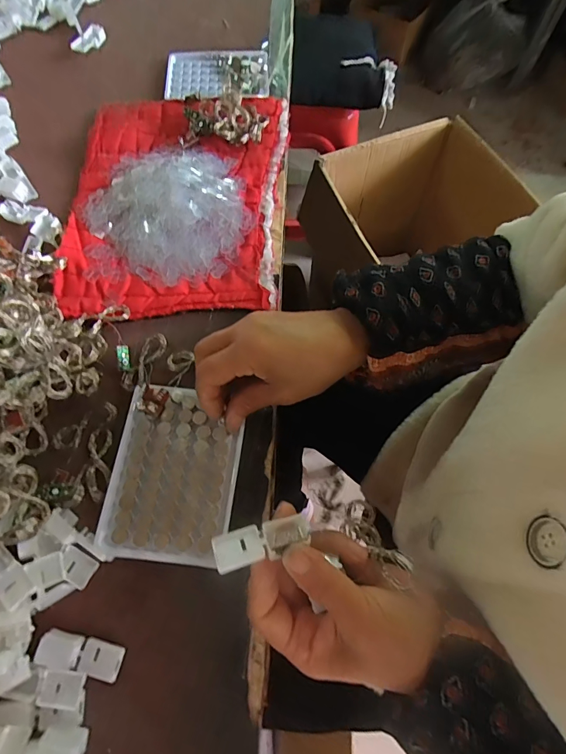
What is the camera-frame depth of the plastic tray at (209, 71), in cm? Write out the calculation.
Edges: (165, 76), (267, 73)
Actual span across the line of sight ≈ 13.2 cm
Apparent span = √((267 − 165)² + (76 − 73)²) = 102 px
Focal length ≈ 390 px
Depth = focal length × actual span / apparent span = 390 × 13.2 / 102 = 50.5 cm
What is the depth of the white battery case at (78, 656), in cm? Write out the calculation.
Edges: (37, 646), (121, 666)
Actual span across the line of sight ≈ 5.8 cm
Apparent span = √((121 − 37)² + (666 − 646)²) = 86 px
Depth = focal length × actual span / apparent span = 390 × 5.8 / 86 = 26.3 cm
